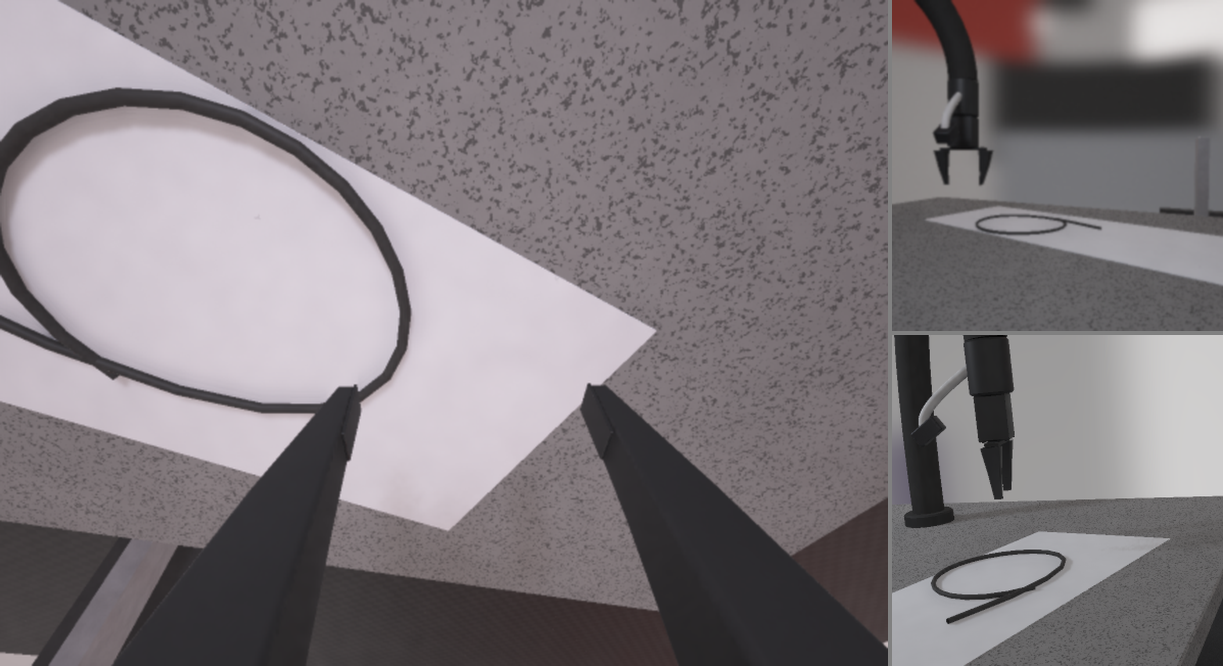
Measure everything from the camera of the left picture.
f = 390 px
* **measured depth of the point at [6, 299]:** 190mm
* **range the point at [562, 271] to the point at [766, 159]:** 89mm
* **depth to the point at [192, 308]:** 193mm
